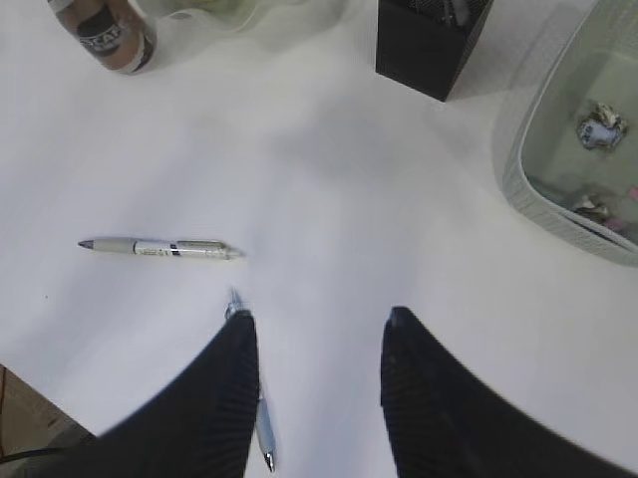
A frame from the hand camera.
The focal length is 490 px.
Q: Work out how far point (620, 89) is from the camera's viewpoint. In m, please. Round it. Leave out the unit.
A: 0.43
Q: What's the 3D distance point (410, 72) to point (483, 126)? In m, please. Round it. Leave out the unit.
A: 0.08
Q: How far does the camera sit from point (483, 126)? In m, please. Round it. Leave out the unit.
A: 0.44
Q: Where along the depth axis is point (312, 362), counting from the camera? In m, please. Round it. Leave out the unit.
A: 0.41
